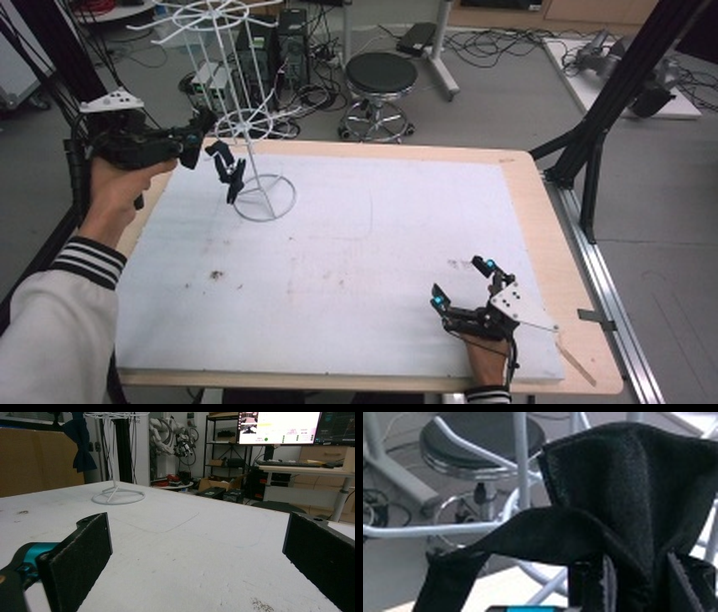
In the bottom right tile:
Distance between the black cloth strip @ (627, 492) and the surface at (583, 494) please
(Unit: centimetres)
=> Approximately 0.9 cm.
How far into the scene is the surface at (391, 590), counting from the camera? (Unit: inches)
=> Approximately 53.2 in.
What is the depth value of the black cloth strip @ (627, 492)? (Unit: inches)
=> Approximately 3.4 in.
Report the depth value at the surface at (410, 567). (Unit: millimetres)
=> Approximately 1431 mm.
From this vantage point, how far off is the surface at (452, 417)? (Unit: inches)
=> Approximately 50.1 in.
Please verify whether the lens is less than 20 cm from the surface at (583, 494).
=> Yes.
